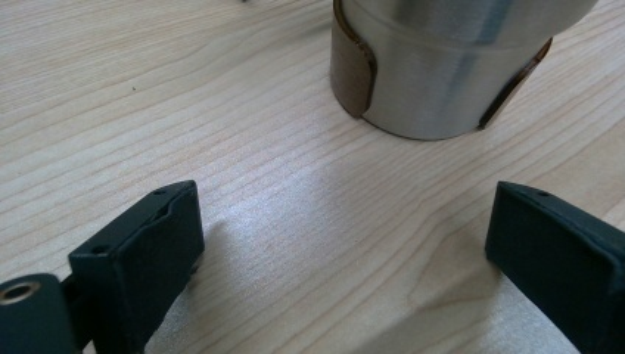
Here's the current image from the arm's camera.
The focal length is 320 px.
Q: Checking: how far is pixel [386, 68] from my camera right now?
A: ~0.095 meters
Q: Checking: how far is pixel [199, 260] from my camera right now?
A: ~0.097 meters
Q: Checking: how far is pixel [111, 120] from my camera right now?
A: ~0.120 meters
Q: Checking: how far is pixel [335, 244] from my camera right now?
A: ~0.100 meters
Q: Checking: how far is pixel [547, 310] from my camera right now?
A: ~0.069 meters
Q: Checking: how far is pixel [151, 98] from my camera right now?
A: ~0.125 meters
